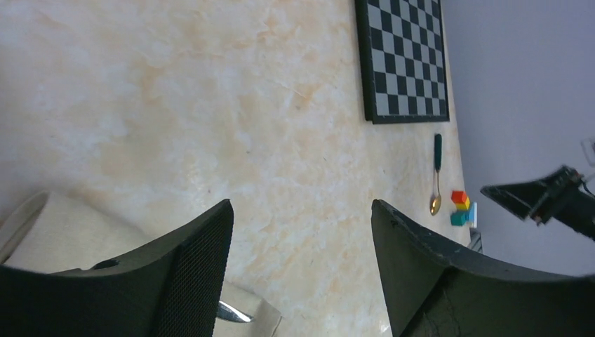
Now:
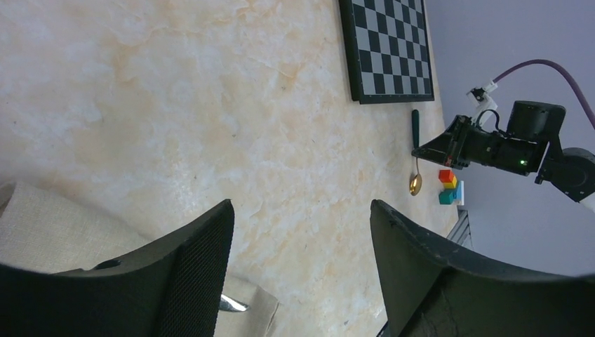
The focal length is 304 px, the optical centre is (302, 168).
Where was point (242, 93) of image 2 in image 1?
[258, 112]
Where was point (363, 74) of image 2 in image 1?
[377, 94]
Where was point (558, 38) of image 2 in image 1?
[579, 64]
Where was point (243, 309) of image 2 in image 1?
[248, 320]
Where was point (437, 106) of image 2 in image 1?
[452, 127]
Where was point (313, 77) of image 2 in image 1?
[327, 97]
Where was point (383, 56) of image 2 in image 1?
[398, 77]
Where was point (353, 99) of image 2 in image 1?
[367, 119]
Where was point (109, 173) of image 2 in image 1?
[130, 184]
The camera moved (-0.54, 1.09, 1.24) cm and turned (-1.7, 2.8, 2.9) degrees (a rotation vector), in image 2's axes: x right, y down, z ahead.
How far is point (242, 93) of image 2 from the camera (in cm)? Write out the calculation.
Same point in image 1: (258, 112)
Lens distortion: small
With the camera's turn undone = (258, 112) rotated by (1.7, -2.8, -2.9) degrees = (239, 105)
Disparity in y = 105 − 93 = 12 px
Pixels from centre = 105 − 168 = -63 px
Depth = (focal length × move down − pixels from centre × move ahead) ÷ disparity = (304 × 1.09 − (-63) × 1.24) ÷ 12 = (331.36 − (-78.12)) ÷ 12 = 409.48 ÷ 12 = 34.1 cm
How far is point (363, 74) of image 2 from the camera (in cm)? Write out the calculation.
Same point in image 1: (377, 94)
Lens distortion: small
With the camera's turn undone = (377, 94) rotated by (1.7, -2.8, -2.9) degrees = (358, 82)
Disparity in y = 82 − 74 = 8 px, too small to triangulate
Depth by eye ≈ 48.6 cm
